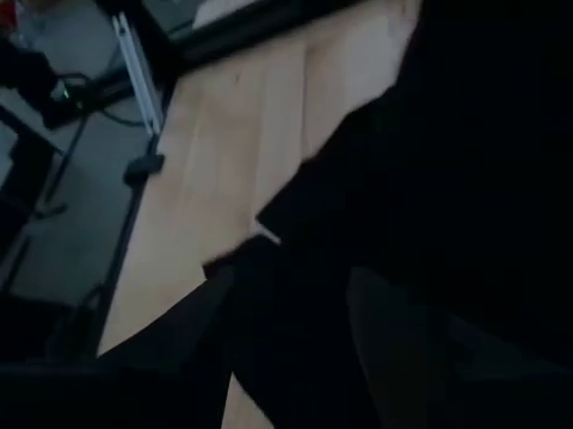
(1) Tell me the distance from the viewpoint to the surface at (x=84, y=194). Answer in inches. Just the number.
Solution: 79.5
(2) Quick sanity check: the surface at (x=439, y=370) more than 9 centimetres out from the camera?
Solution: nope
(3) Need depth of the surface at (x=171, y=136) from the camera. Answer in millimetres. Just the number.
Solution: 475
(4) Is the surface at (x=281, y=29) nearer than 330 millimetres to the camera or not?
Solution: nope
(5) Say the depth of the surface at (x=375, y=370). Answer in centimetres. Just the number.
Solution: 8.9
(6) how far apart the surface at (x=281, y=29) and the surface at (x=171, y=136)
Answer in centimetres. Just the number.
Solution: 19.2
